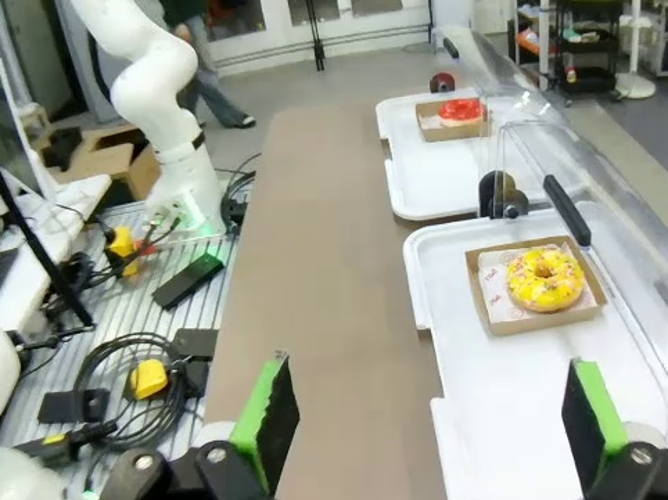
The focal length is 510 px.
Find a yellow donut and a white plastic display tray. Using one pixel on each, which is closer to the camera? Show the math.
Yellow donut: at (546, 280), depth ≈ 57.6 cm
White plastic display tray: at (431, 176), depth ≈ 84.0 cm
Compare the depths: 57.6 < 84.0
Answer: yellow donut
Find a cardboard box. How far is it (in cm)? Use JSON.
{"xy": [570, 315], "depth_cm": 54.8}
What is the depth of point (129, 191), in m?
2.281
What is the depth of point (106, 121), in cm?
387.6
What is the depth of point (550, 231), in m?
0.676
